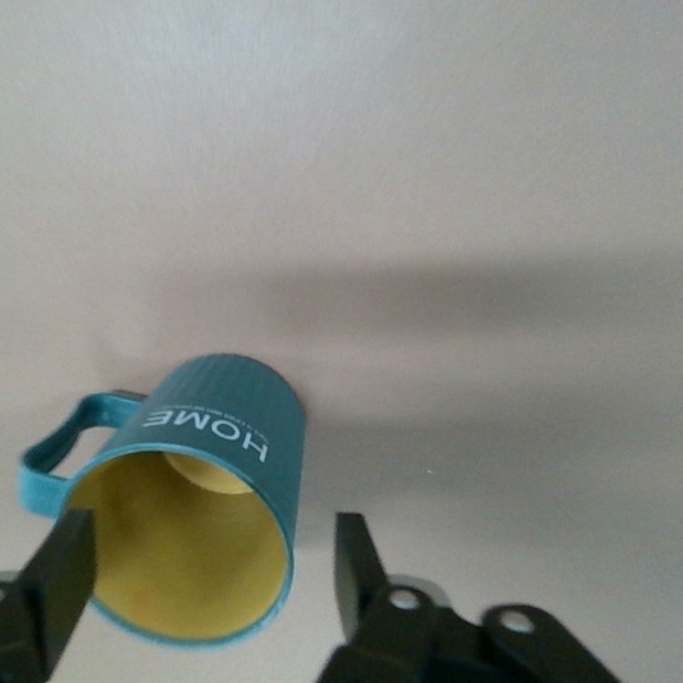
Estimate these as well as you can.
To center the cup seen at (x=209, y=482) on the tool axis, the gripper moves 12 mm to the left and 31 mm down.
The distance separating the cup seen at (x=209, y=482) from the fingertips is 124 mm.
